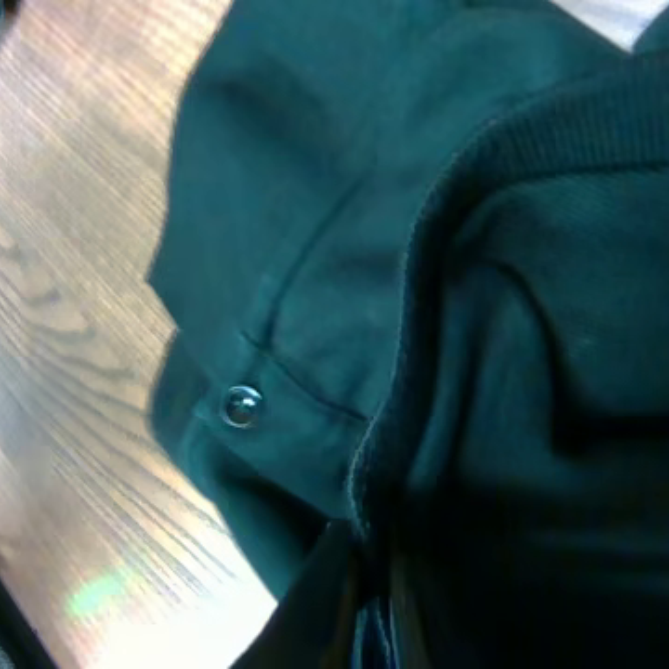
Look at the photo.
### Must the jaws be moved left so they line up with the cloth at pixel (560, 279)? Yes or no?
no

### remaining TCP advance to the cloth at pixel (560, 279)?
approx. 0.061 meters

